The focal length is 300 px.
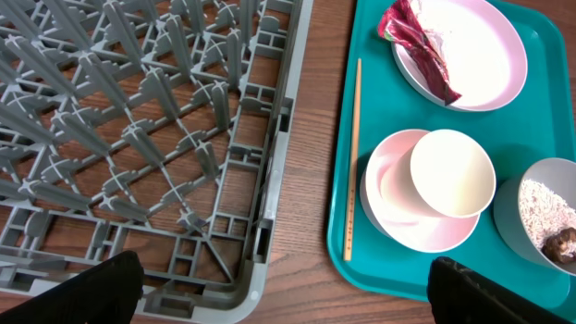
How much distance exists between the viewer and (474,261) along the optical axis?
325mm

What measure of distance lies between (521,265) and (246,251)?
1.006 feet

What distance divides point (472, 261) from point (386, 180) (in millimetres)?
145

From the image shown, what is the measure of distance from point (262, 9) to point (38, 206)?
30.5 cm

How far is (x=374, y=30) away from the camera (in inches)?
15.46

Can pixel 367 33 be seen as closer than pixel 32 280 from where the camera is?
No

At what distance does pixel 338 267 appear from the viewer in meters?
0.28

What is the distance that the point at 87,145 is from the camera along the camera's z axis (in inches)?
10.05

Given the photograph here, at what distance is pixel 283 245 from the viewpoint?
11.78 inches

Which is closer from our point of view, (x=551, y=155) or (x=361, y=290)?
(x=361, y=290)

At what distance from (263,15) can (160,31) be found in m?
0.12

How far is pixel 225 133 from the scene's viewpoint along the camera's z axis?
319 millimetres

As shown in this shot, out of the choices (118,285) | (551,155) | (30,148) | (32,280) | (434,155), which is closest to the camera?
(118,285)

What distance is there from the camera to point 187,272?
268 millimetres

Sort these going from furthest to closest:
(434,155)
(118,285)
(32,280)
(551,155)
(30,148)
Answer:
1. (551,155)
2. (30,148)
3. (434,155)
4. (32,280)
5. (118,285)

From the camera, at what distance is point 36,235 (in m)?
0.25

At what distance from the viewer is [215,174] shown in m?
0.29

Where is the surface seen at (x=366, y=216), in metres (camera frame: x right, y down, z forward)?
(0.083, 0.057, 0.319)

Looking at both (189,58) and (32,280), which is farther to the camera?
(189,58)

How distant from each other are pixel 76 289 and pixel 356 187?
287 millimetres

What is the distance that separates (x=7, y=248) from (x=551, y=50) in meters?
0.67

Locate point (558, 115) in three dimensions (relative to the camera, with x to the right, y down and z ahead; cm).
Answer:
(35.5, -6.1, 39.1)

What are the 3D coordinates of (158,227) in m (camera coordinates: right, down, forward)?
(-0.121, 0.061, 0.279)
